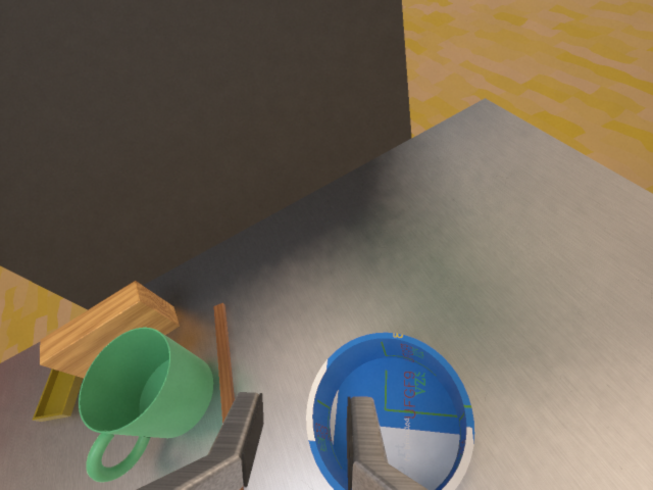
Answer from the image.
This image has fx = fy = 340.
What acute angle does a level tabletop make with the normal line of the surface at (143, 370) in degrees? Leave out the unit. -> 3
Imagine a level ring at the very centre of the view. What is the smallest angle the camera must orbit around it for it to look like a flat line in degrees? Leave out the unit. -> 52
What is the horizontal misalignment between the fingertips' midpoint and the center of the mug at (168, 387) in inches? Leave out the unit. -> 8
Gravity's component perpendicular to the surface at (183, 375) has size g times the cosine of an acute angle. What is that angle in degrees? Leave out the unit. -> 87
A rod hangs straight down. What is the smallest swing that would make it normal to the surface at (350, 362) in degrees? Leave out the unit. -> 86
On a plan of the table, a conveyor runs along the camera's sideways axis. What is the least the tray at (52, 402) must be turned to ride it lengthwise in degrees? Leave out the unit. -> 84
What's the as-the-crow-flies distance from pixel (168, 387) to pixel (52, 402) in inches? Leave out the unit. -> 8
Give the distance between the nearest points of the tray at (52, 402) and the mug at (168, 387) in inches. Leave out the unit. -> 3
